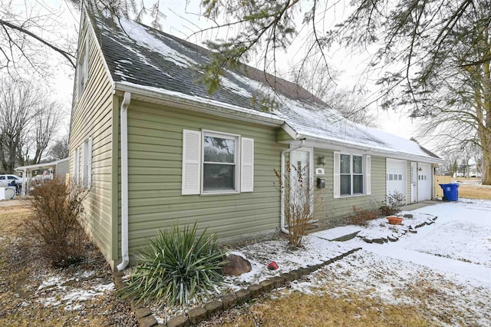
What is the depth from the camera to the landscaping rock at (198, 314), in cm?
263.1
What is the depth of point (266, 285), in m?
3.32
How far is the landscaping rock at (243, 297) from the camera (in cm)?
303.7
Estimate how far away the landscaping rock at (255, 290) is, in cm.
317.9
